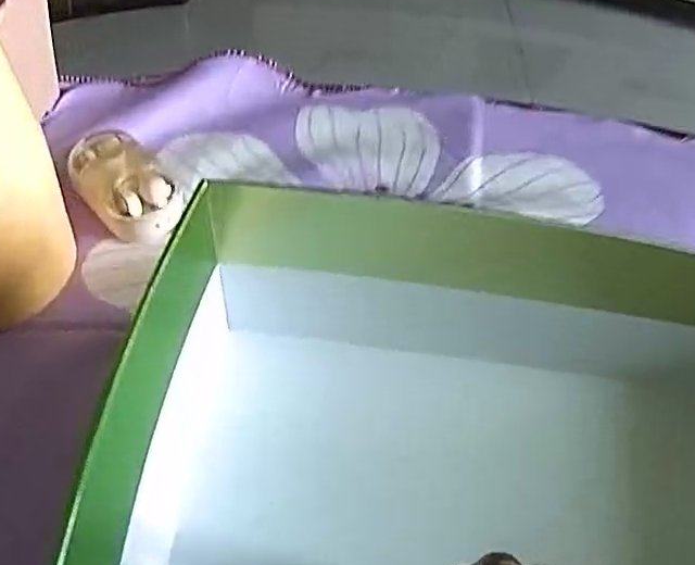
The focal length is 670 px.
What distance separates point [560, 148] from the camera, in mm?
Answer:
351
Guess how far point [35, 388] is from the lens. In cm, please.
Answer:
23.7
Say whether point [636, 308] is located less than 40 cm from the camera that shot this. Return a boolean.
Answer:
True
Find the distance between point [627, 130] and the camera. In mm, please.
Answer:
371
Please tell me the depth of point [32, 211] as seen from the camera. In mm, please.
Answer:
242
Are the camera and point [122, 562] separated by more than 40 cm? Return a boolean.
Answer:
False
